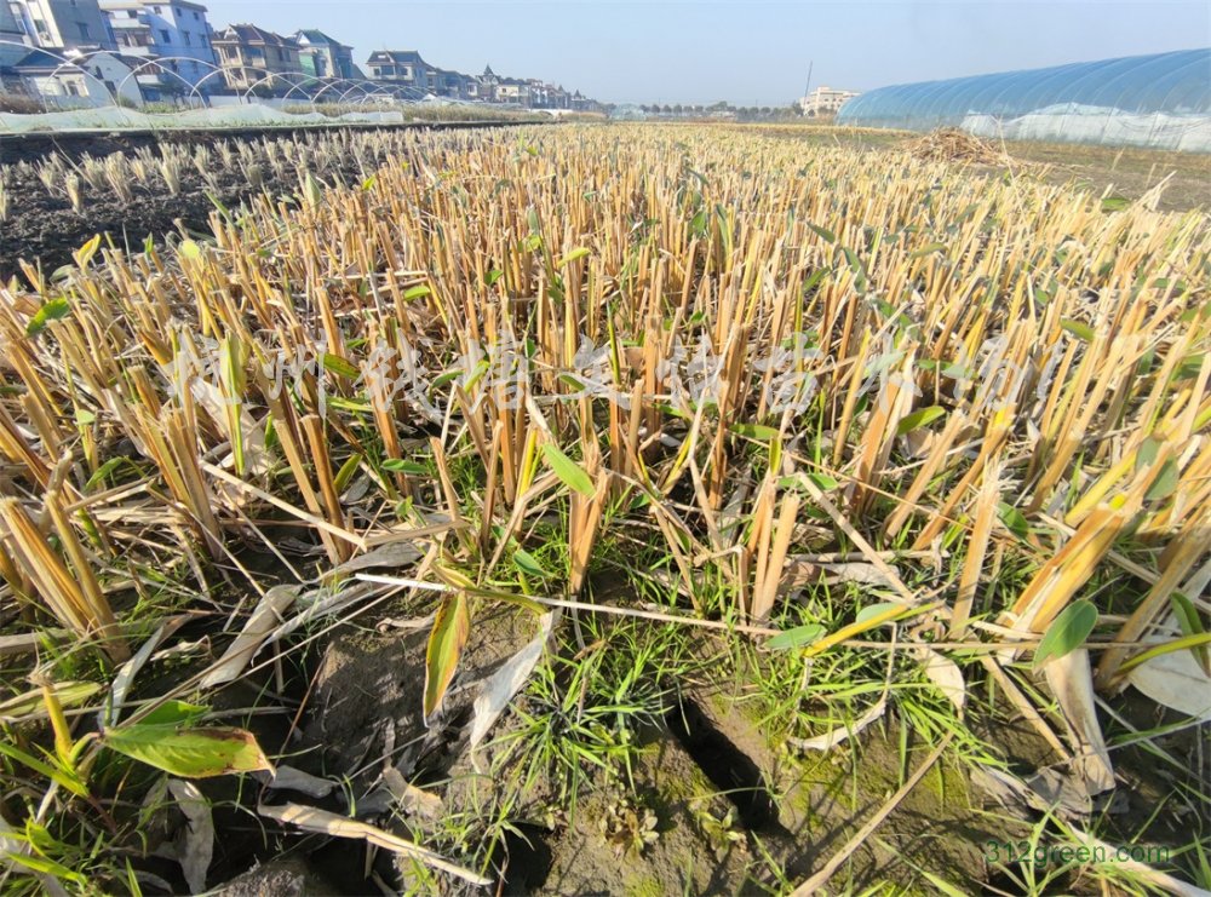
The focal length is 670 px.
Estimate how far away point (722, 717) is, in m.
0.560
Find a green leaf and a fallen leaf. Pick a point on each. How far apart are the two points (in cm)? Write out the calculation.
Green leaf: at (189, 749), depth ≈ 52.1 cm
Fallen leaf: at (366, 835), depth ≈ 53.3 cm
Gap across the image ≈ 15.2 cm
Depth gap = 53.3 - 52.1 = 1.2 cm
Distance = √(gap across the image² + depth gap²) = √(15.2² + 1.2²) = 15.2 cm
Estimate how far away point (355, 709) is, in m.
0.560
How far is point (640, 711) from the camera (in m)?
0.556
